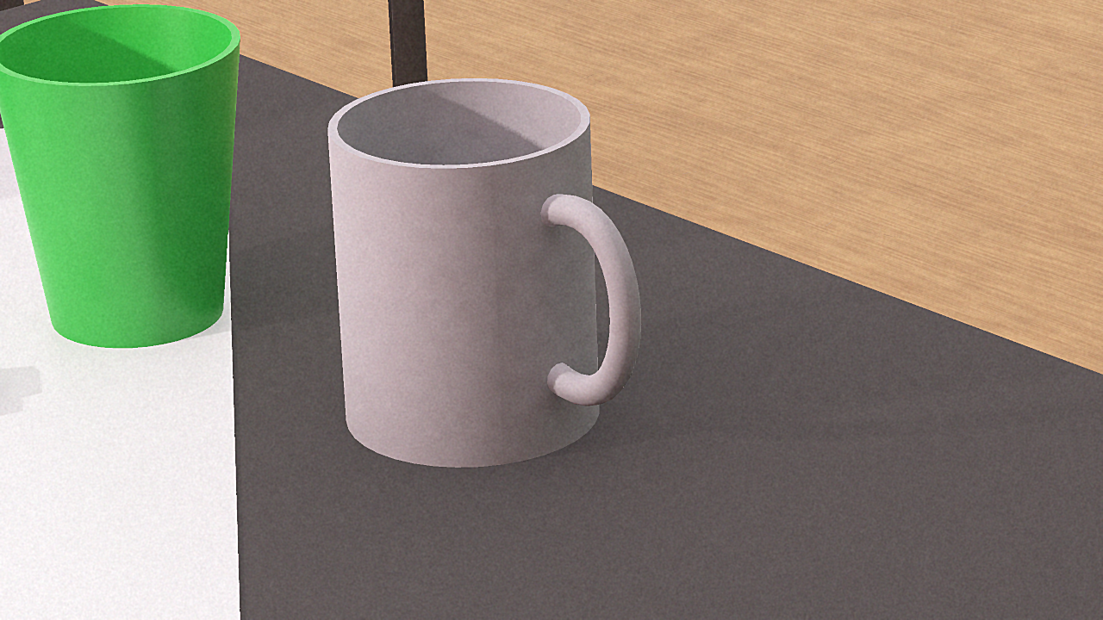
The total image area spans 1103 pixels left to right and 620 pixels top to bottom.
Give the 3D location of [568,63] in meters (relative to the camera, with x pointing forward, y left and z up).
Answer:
(4.090, -0.020, 0.288)

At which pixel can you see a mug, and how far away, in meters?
(474, 272), 1.117 meters

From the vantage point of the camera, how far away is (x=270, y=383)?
121.1 cm

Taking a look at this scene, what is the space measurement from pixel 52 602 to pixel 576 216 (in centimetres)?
20.3

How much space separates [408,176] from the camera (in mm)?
1107

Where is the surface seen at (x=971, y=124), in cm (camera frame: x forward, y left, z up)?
(385.4, -46.1, 20.4)

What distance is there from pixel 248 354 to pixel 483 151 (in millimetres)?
118

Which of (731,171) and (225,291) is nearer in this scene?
(225,291)

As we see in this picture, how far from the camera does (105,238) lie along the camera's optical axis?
4.000 feet

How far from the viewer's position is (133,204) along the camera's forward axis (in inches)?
47.76

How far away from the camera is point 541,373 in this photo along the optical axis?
3.737 ft

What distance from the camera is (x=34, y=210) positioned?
123.0cm

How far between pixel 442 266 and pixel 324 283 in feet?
0.60

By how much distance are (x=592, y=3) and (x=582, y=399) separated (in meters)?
3.19

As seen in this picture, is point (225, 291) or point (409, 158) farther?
point (225, 291)

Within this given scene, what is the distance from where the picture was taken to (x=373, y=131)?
117.2cm

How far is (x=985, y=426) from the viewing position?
45.63 inches

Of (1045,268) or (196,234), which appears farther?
(1045,268)
